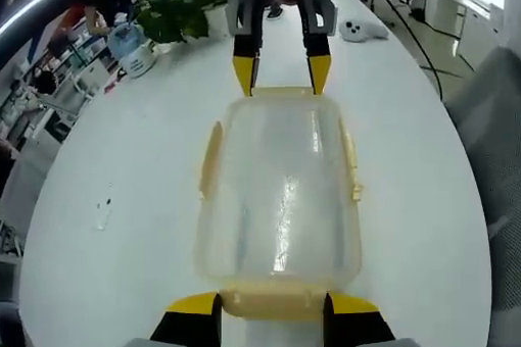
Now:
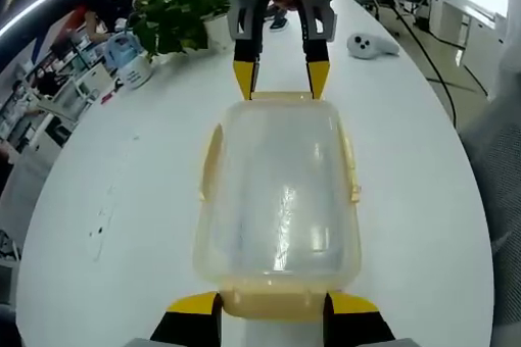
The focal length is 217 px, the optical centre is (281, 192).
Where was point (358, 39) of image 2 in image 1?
[349, 24]
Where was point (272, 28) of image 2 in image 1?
[268, 17]
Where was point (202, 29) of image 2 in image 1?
[203, 18]
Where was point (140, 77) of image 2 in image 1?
[143, 65]
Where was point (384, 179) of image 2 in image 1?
[374, 138]
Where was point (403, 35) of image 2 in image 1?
[397, 25]
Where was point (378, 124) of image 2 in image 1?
[367, 94]
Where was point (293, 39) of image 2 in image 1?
[292, 30]
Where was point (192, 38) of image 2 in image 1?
[193, 27]
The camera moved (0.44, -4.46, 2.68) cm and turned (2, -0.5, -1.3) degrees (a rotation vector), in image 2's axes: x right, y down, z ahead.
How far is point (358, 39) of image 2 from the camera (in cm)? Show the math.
Same point in image 1: (349, 24)
Lens distortion: too large to triangulate
Depth: about 36.2 cm
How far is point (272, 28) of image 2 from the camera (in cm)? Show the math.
Same point in image 1: (268, 17)
Lens distortion: too large to triangulate
Depth: about 53.9 cm
